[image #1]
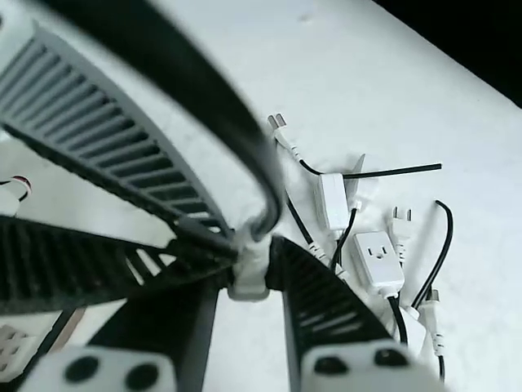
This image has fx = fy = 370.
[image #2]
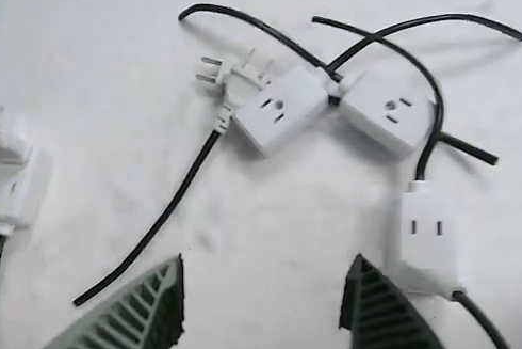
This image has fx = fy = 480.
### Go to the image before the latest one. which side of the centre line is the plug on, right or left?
right

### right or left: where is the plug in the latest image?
right

